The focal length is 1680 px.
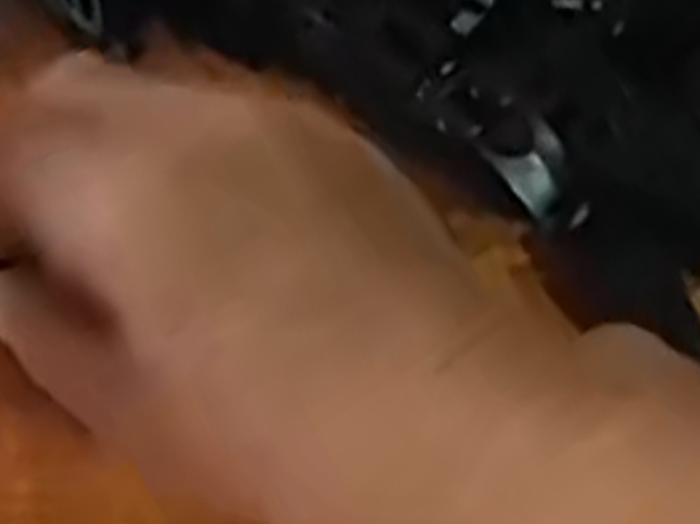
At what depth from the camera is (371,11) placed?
35.0 cm

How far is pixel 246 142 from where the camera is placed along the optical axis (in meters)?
0.300

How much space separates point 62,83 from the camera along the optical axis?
32.5 cm

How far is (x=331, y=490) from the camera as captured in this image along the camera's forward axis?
0.947 ft

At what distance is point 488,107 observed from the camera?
13.62 inches

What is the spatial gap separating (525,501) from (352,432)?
3.2 cm

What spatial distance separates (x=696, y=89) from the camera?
345mm

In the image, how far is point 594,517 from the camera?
273 millimetres

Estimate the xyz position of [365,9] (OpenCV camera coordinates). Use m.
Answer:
(0.003, -0.053, 0.350)

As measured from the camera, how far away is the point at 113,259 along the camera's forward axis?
0.292 metres

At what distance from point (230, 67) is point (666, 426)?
0.155 metres

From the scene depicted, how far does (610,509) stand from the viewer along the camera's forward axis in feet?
0.891

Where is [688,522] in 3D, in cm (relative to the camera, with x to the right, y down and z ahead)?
(5.4, 4.2, 26.7)

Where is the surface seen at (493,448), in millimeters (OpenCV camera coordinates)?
(24, 31, 279)
